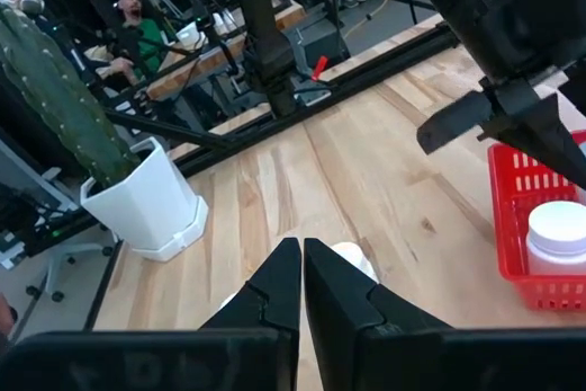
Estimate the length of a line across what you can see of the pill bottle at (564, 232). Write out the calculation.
Real size ≈ 4.8 cm
Endpoints: (564, 201), (564, 274)
Size in pixels = 274 - 201 = 73 px
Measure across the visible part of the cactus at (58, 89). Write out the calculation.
Real size ≈ 6.4 cm
Endpoints: (35, 108), (78, 74)
Size in pixels = √((78 - 35)² + (108 - 74)²) = 55 px
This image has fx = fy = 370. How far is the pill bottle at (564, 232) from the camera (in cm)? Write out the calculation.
Depth = focal length · real size / size in pixels = 370 · 4.8 / 73 = 24.3 cm
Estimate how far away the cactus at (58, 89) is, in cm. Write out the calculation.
Depth = focal length · real size / size in pixels = 370 · 6.4 / 55 = 43.1 cm
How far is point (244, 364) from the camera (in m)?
0.034
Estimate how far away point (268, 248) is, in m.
0.464
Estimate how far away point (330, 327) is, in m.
0.076
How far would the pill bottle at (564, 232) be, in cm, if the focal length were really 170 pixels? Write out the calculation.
Depth = focal length · real size / size in pixels = 170 · 4.8 / 73 = 11.2 cm
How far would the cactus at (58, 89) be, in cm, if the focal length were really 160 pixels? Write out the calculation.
Depth = focal length · real size / size in pixels = 160 · 6.4 / 55 = 18.6 cm
